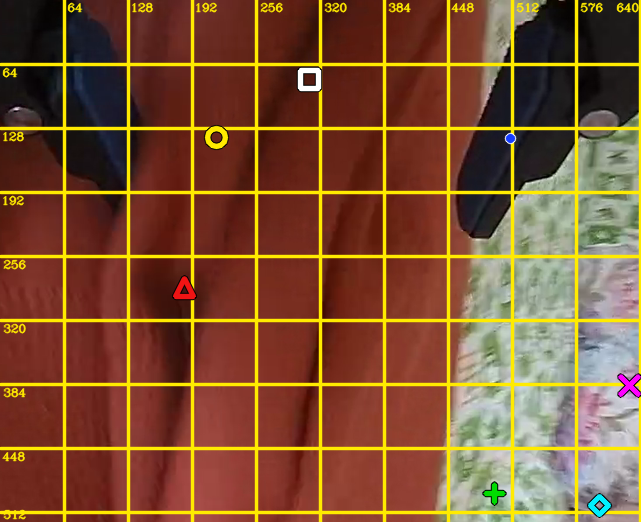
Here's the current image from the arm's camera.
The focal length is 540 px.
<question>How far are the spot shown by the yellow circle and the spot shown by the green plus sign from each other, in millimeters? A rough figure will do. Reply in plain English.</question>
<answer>Somewhere around 393 mm.</answer>
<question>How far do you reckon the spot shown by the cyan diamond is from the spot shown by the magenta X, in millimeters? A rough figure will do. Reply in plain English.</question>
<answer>Close to 154 mm.</answer>
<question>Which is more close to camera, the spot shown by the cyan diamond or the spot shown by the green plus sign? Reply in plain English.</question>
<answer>The spot shown by the green plus sign sits closer.</answer>
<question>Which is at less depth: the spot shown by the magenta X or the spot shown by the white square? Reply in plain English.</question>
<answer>The spot shown by the white square is the nearer one.</answer>
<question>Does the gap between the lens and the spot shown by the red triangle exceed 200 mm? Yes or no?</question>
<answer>no</answer>
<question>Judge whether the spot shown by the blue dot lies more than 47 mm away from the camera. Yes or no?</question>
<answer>yes</answer>
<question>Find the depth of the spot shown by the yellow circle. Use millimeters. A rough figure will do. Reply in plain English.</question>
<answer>I'd estimate 96 mm.</answer>
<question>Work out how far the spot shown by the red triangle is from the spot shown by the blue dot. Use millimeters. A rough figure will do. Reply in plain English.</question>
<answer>About 64 mm, straight-line.</answer>
